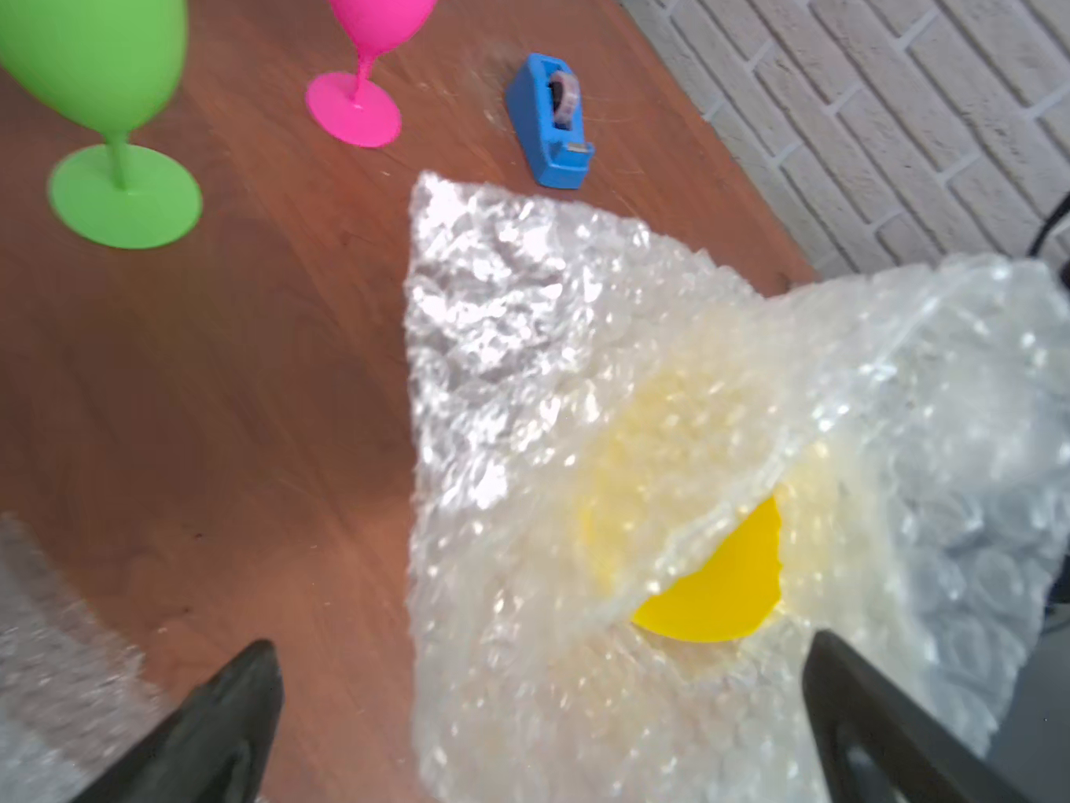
Along the camera's viewing axis, the blue tape dispenser is 0.494 m out.
A grasp on the blue tape dispenser requires a jaw opening of about 0.064 m.
